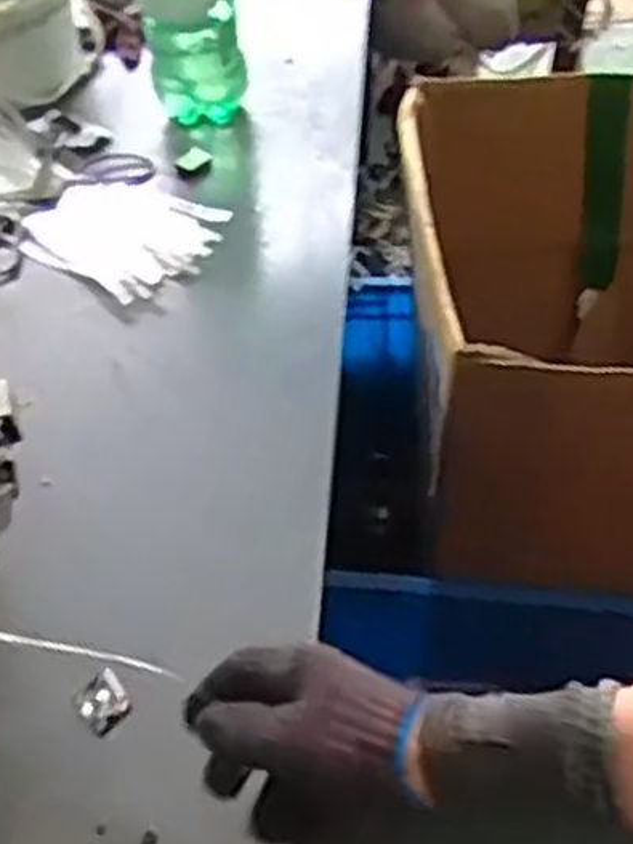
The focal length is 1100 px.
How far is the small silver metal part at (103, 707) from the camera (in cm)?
63.9
